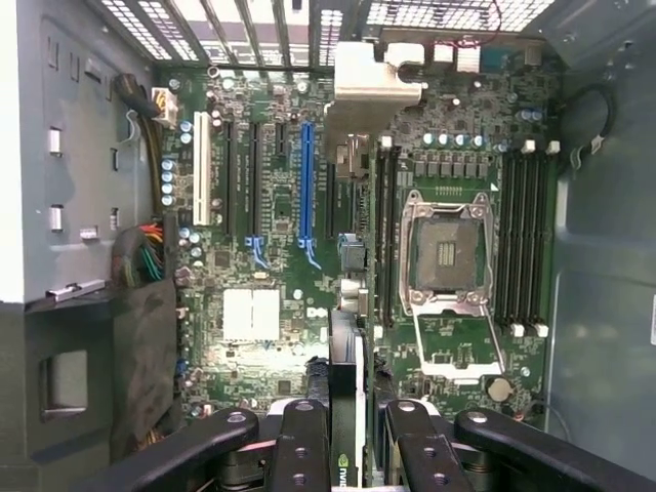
Input: Give me the direct distance from the spot at pixel (x=32, y=207) to the spot at pixel (x=377, y=279). Give it in m. Number only.
Output: 0.233
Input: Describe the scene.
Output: A gripper with black fingers holds a card edge-on above an open computer case. Inside the case is a green motherboard with expansion slots, memory slots and a processor socket. Bundles of wires run along the left side.
Input: Say how far the CPU socket located at (x=444, y=253) is from the motherboard located at (x=461, y=349). Give it in m. Number only.
Output: 0.083
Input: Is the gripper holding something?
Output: Yes, it is.
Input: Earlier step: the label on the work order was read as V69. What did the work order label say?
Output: The work order label said V69.
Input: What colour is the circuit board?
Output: The circuit board is green.
Input: Estimate depth: the motherboard located at (x=461, y=349). Give it in m. Number only.
Output: 0.339
Input: Which of the two, the spot at pixel (x=32, y=207) or the CPU socket located at (x=444, y=253), is further from the camera?
Output: CPU socket located at (x=444, y=253)
